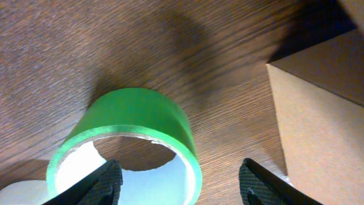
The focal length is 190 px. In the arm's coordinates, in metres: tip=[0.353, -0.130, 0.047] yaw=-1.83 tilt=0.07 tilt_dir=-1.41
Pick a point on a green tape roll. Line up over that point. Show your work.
Green tape roll: pixel (137, 131)
Where the gripper would land: (180, 156)
Gap right in the picture ≈ -0.023 m
Gap up in the picture ≈ 0.019 m
Picture right, in the arm's axes = (cos(yaw), sin(yaw)) = (cos(-1.83), sin(-1.83)) = (-0.256, -0.967)
Picture up, in the arm's axes = (-sin(yaw), cos(yaw)) = (0.967, -0.256)
Move = gap right × picture right + gap up × picture up = -0.023 × (-0.256, -0.967) + 0.019 × (0.967, -0.256) = (0.024, 0.017) m
New position = tip + move = (0.353, -0.130) + (0.024, 0.017) = (0.377, -0.113) m
Distance to move = √(0.024² + 0.017²) = 0.029 m
Already lined up (within 0.02 m)? 0.029 ≥ 0.02, so no
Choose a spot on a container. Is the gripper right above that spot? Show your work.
Container: pixel (318, 108)
Where the gripper would land: (180, 156)
Gap right in the picture ≈ 0.067 m
Gap up in the picture ≈ 0.031 m
Picture right, in the arm's axes = (cos(yaw), sin(yaw)) = (cos(-1.83), sin(-1.83)) = (-0.256, -0.967)
Picture up, in the arm's axes = (-sin(yaw), cos(yaw)) = (0.967, -0.256)
Move = gap right × picture right + gap up × picture up = 0.067 × (-0.256, -0.967) + 0.031 × (0.967, -0.256) = (0.013, -0.073) m
New position = tip + move = (0.353, -0.130) + (0.013, -0.073) = (0.366, -0.203) m
Distance to move = √(0.013² + (-0.073)²) = 0.074 m
Lined up (within 0.02 m)? 0.074 ≥ 0.02, so no
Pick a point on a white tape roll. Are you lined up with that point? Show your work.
White tape roll: pixel (17, 192)
Where the gripper would land: (180, 156)
Gap right in the picture ≈ -0.139 m
Gap up in the picture ≈ -0.067 m
Picture right, in the arm's axes = (cos(yaw), sin(yaw)) = (cos(-1.83), sin(-1.83)) = (-0.256, -0.967)
Picture up, in the arm's axes = (-sin(yaw), cos(yaw)) = (0.967, -0.256)
Move = gap right × picture right + gap up × picture up = -0.139 × (-0.256, -0.967) + (-0.067) × (0.967, -0.256) = (-0.029, 0.152) m
New position = tip + move = (0.353, -0.130) + (-0.029, 0.152) = (0.324, 0.022) m
Distance to move = √((-0.029)² + 0.152²) = 0.155 m
Lined up (within 0.02 m)? 0.155 ≥ 0.02, so no
